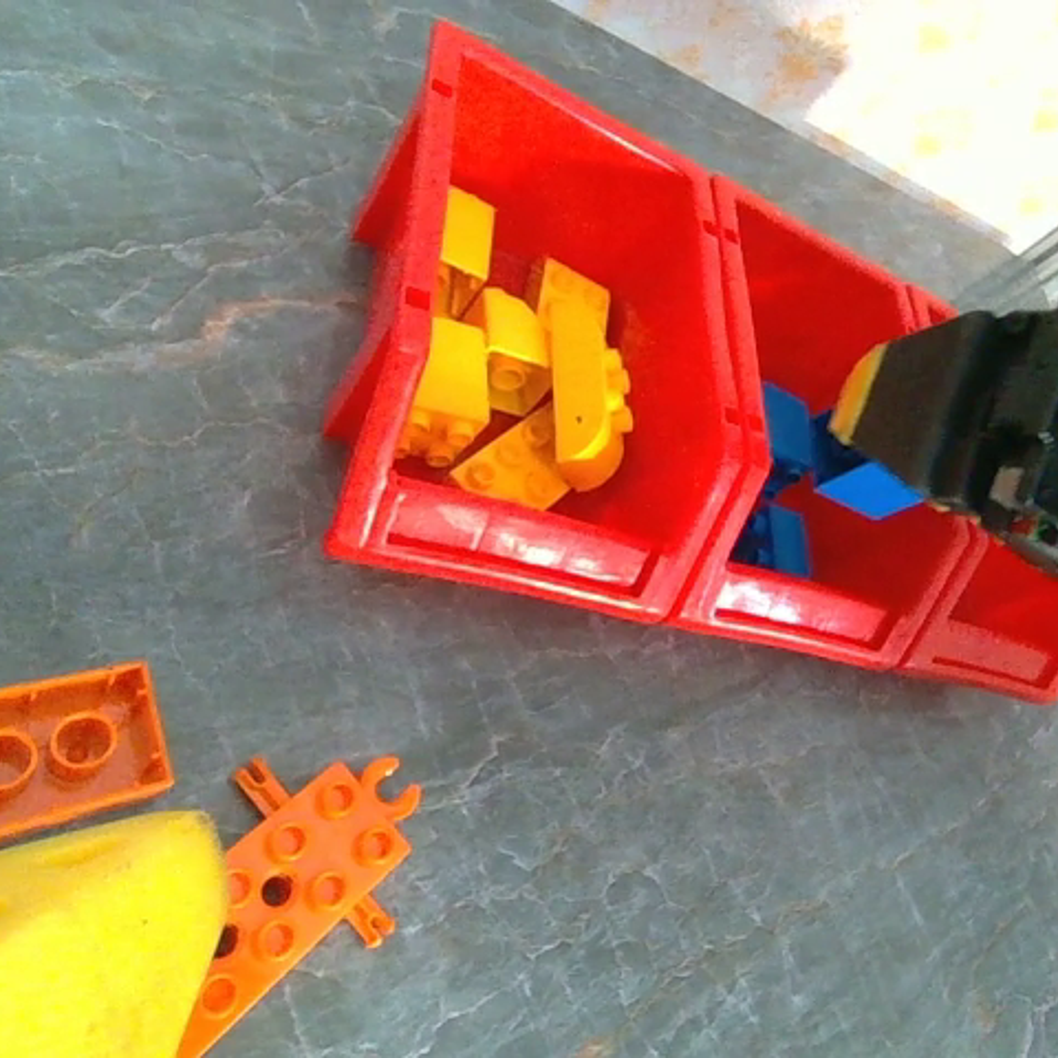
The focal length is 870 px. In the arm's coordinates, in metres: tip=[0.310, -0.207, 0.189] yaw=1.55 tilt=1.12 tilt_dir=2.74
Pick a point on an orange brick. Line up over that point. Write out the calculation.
Orange brick: pixel (47, 754)
Where the gripper would land: (248, 953)
Error right in the picture ≈ -0.053 m
Error up in the picture ≈ 0.039 m
Picture right, in the arm's axes = (cos(yaw), sin(yaw)) = (cos(1.55), sin(1.55)) = (0.021, 1.000)
Picture up, in the arm's axes = (-sin(yaw), cos(yaw)) = (-1.000, 0.021)
Move = error right × picture right + error up × picture up = -0.053 × (0.021, 1.000) + 0.039 × (-1.000, 0.021) = (-0.040, -0.052) m
New position = tip + move = (0.310, -0.207) + (-0.040, -0.052) = (0.270, -0.259) m
Distance to move = √((-0.040)² + (-0.052)²) = 0.066 m
Lined up before moving (within 0.02 m)? 0.066 ≥ 0.02, so no
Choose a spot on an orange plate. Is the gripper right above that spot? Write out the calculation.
Orange plate: pixel (303, 862)
Where the gripper would land: (248, 953)
Error right in the picture ≈ 0.010 m
Error up in the picture ≈ 0.022 m
Picture right, in the arm's axes = (cos(yaw), sin(yaw)) = (cos(1.55), sin(1.55)) = (0.021, 1.000)
Picture up, in the arm's axes = (-sin(yaw), cos(yaw)) = (-1.000, 0.021)
Move = error right × picture right + error up × picture up = 0.010 × (0.021, 1.000) + 0.022 × (-1.000, 0.021) = (-0.022, 0.010) m
New position = tip + move = (0.310, -0.207) + (-0.022, 0.010) = (0.288, -0.197) m
Distance to move = √((-0.022)² + 0.010²) = 0.024 m
Lined up (within 0.02 m)? 0.024 ≥ 0.02, so no
